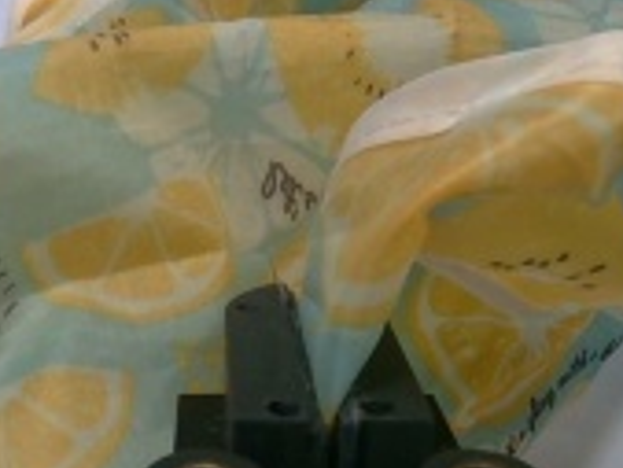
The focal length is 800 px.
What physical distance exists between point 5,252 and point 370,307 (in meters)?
0.063

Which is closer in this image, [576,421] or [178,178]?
[178,178]

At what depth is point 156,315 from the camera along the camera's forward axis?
124 millimetres

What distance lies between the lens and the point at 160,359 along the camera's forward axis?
0.390 ft

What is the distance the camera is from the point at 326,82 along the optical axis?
0.444 ft

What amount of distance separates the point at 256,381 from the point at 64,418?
0.142ft

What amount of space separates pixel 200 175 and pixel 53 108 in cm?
2.6

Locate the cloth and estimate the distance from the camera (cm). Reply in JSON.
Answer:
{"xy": [171, 141], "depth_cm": 13.2}

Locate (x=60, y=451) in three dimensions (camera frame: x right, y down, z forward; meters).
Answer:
(-0.036, 0.031, 0.110)

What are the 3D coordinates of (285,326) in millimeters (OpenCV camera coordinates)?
(-3, 11, 99)

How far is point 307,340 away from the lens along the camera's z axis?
0.095 meters

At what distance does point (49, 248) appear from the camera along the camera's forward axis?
0.127m

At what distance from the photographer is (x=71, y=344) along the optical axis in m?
0.121

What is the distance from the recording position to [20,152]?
0.122 m

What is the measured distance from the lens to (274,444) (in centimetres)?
7.8
